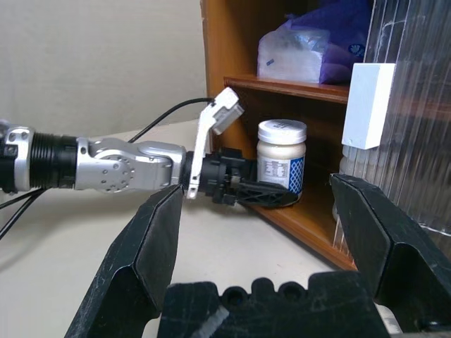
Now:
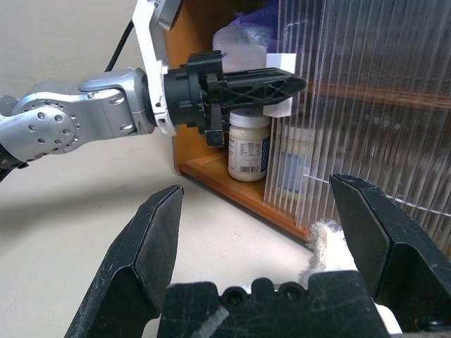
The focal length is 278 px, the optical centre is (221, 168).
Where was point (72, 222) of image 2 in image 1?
[103, 244]
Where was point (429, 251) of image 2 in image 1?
on the gripper
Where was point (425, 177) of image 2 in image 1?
out of view
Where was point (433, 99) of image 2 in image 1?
out of view
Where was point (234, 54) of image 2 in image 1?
[283, 61]
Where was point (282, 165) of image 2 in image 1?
hidden
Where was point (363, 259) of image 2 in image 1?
on the gripper
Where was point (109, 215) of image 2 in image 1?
hidden
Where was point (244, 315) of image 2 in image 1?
on the gripper
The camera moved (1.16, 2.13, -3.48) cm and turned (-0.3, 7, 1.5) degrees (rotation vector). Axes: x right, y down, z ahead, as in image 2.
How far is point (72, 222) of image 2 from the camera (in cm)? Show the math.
Match in image 1: (103, 244)
Lens distortion: small
Without the rotation = (103, 244) rotated by (0.3, -7, -1.5) degrees = (63, 251)
Parallax in y = 251 - 222 = 29 px
Pixels from centre = 251 - 168 = 83 px
Depth = (focal length * move down - pixels from centre * move ahead) / parallax = (278 * 2.13 - 83 * (-3.48)) / 29 = (592.14 - (-288.84)) / 29 = 880.98 / 29 = 30.4 cm
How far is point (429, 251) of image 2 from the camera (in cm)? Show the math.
Match in image 1: it moves with the camera, so can't triangulate
Estimated depth ~ 6.2 cm
